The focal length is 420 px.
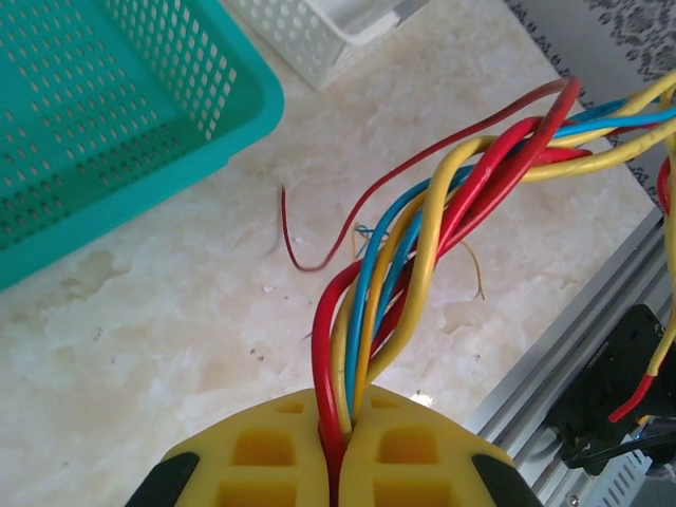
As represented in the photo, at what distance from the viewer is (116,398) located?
285 millimetres

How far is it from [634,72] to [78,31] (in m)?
0.65

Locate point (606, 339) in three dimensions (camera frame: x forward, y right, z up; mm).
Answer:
(445, 299, -89)

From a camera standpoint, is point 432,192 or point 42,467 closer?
point 432,192

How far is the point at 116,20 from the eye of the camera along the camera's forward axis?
13.40 inches

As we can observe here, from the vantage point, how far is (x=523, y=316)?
1.372 ft

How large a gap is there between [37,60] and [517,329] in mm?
482

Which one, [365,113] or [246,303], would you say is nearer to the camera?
[246,303]

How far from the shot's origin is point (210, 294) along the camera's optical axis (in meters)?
0.32

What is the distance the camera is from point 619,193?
519 millimetres

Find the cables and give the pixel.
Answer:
(427, 242)

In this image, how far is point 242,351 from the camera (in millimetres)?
321

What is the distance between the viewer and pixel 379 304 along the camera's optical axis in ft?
0.23

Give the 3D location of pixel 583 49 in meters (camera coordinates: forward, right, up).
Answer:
(0.572, 0.352, 0.289)

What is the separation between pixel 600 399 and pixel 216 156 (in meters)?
0.43

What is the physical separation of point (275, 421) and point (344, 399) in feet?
0.05

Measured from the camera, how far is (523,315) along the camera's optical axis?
418 millimetres

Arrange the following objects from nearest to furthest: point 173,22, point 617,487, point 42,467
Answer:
point 42,467 < point 173,22 < point 617,487
